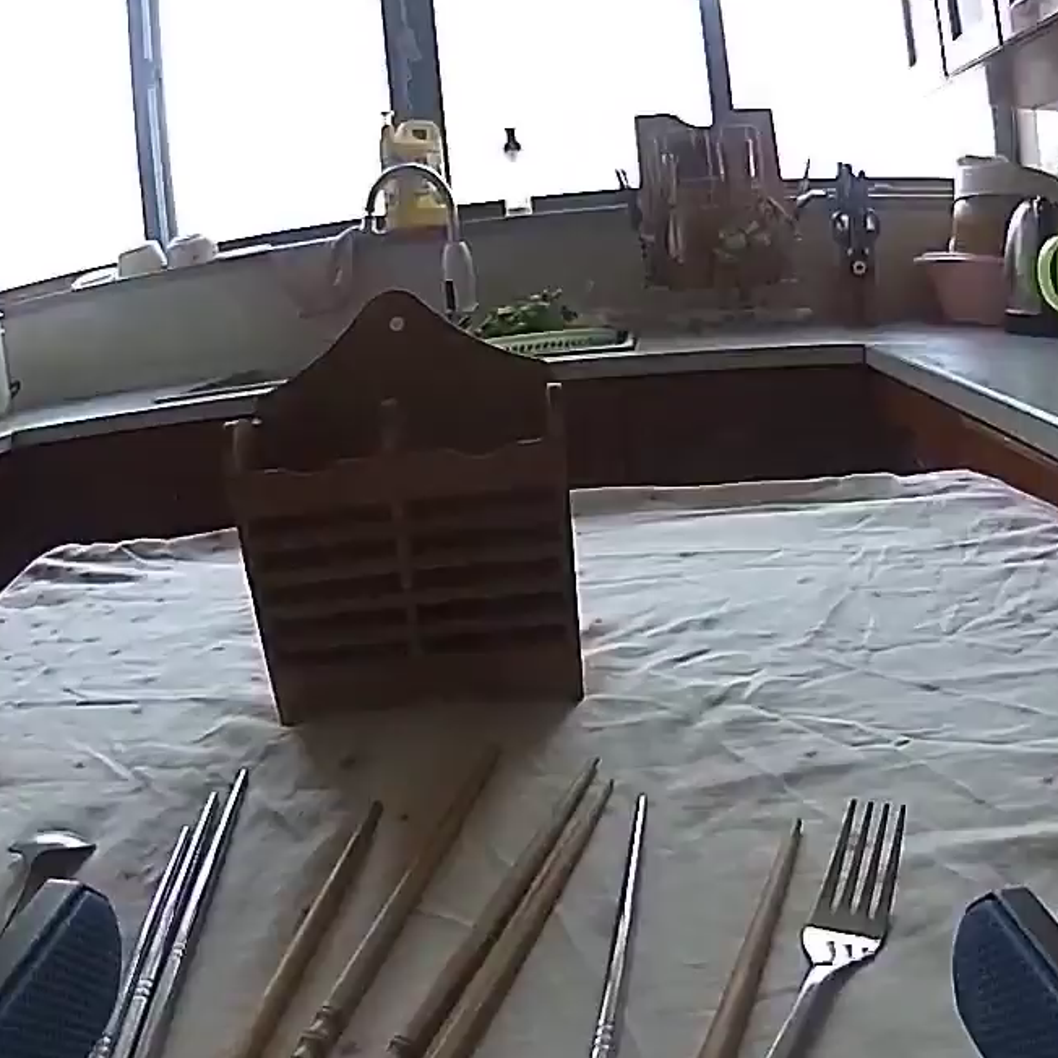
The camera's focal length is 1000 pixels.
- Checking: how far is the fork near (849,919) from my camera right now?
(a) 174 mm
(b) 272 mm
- b
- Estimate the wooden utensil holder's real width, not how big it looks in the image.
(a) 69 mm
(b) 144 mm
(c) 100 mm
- b
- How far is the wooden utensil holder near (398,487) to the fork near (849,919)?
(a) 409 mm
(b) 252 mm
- b
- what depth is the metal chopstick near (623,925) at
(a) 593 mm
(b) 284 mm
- b
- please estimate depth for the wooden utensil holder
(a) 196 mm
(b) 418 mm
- b
